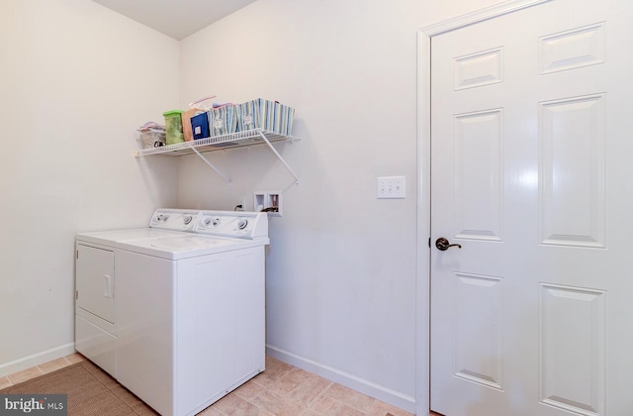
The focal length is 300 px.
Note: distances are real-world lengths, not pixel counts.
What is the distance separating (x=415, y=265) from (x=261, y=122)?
1154 millimetres

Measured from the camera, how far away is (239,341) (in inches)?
66.3

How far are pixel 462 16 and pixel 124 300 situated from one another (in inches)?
88.1

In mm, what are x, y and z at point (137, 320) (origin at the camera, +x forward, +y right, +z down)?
(1548, -932, 586)

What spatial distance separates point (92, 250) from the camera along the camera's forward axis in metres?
1.90

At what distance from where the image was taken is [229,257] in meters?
1.62

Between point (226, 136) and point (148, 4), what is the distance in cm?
131

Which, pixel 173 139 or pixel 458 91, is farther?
pixel 173 139

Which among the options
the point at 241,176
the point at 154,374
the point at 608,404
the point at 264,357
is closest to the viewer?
the point at 608,404

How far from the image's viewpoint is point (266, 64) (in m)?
2.10

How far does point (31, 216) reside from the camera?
192 centimetres

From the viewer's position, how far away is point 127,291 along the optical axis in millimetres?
1605

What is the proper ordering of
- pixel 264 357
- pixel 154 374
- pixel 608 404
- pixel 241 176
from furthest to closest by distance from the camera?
pixel 241 176, pixel 264 357, pixel 154 374, pixel 608 404

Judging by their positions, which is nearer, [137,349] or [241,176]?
[137,349]

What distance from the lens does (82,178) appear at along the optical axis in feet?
7.02

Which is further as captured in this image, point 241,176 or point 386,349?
point 241,176

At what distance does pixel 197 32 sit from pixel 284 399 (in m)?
2.87

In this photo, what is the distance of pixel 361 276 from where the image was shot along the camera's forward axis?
66.0 inches

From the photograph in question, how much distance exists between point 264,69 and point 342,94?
2.34ft

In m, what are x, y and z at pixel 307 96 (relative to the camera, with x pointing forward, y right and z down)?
(1.89, -0.06, -0.71)

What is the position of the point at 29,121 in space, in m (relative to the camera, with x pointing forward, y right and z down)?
(1.90, -1.84, -0.55)

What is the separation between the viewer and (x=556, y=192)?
1.21m

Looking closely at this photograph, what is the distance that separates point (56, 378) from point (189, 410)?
3.26 feet
